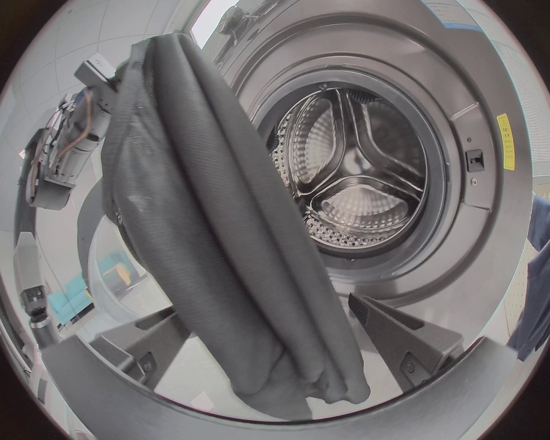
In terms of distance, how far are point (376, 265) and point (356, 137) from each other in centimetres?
34.0

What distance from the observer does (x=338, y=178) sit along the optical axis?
45.1 centimetres

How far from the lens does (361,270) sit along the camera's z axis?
213mm

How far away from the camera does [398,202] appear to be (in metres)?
0.366

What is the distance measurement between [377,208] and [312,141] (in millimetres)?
306

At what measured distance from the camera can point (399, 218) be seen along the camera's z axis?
1.230 ft

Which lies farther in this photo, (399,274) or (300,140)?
(300,140)

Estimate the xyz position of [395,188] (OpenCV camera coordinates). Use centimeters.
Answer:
(34.4, -8.8, 35.1)

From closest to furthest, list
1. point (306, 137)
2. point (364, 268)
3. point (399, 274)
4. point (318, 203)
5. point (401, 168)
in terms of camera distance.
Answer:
point (399, 274)
point (364, 268)
point (401, 168)
point (306, 137)
point (318, 203)

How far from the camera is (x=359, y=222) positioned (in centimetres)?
45.6

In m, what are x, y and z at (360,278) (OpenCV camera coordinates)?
(0.142, 0.098, 0.216)

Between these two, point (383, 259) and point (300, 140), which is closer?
point (383, 259)

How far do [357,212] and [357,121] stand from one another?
0.279m

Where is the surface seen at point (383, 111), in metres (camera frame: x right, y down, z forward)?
(0.284, -0.283, 0.280)

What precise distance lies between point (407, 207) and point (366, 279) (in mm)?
310

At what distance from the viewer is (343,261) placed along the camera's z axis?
0.866 feet

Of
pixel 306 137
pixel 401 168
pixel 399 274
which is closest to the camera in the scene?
pixel 399 274

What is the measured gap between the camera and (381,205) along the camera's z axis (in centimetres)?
40.0

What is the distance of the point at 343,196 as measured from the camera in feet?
1.553

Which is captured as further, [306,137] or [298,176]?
[298,176]

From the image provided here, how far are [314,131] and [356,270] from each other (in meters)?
0.428

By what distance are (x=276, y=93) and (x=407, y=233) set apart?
0.282 m

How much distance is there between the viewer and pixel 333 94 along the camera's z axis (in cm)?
33.5
